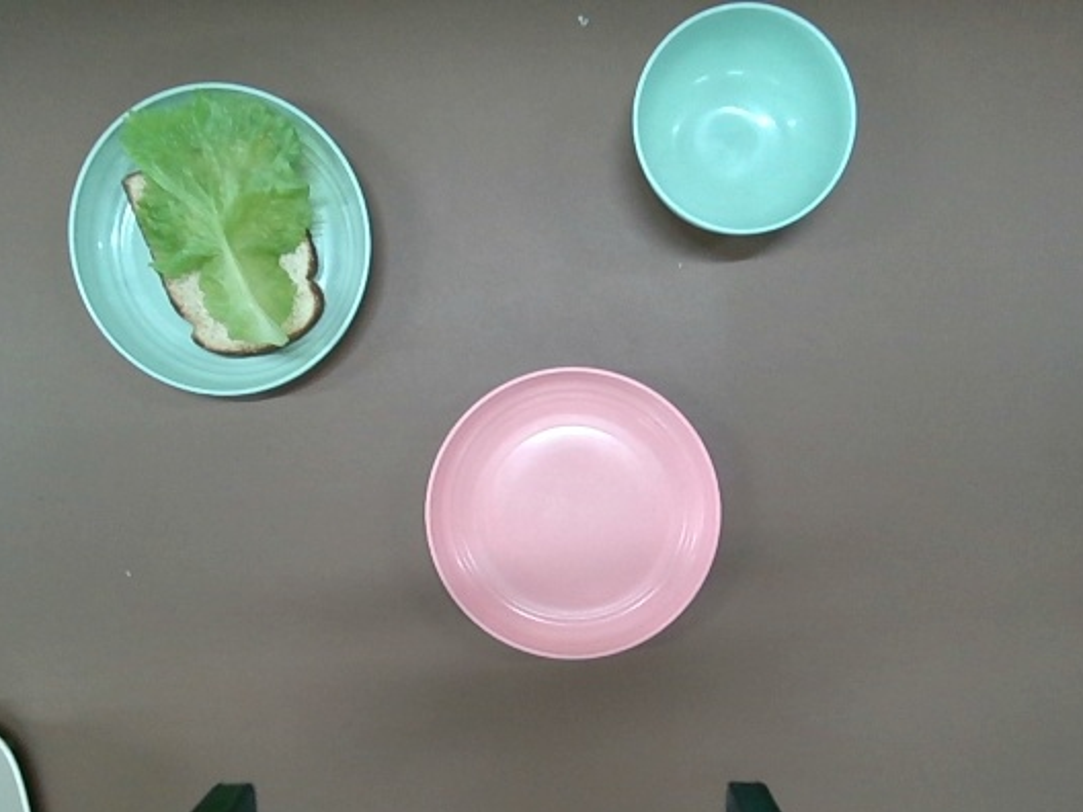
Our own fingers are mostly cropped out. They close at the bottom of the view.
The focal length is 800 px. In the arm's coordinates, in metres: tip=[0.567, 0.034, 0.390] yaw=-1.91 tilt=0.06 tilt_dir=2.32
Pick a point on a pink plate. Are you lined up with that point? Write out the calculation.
Pink plate: at (575, 515)
Going straight down, the gripper lands at: (545, 510)
Gap right in the image ≈ 0.021 m
Gap up in the image ≈ -0.004 m
Image right, in the arm's axes = (cos(yaw), sin(yaw)) = (cos(-1.91), sin(-1.91)) = (-0.333, -0.943)
Image up, in the arm's axes = (-sin(yaw), cos(yaw)) = (0.943, -0.333)
Move = gap right × image right + gap up × image up = 0.021 × (-0.333, -0.943) + (-0.004) × (0.943, -0.333) = (-0.011, -0.018) m
New position = tip + move = (0.567, 0.034) + (-0.011, -0.018) = (0.556, 0.016) m
Length of the move = √((-0.011)² + (-0.018)²) = 0.021 m
Lined up (within 0.02 m)? 0.021 ≥ 0.02, so no
